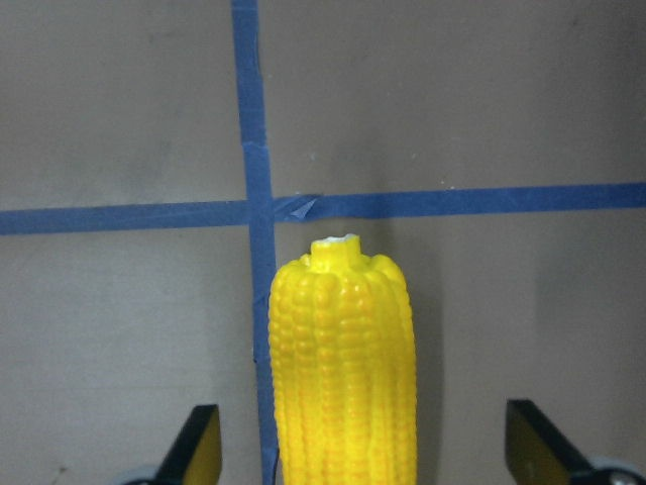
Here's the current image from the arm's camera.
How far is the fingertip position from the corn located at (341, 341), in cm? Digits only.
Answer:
3.1
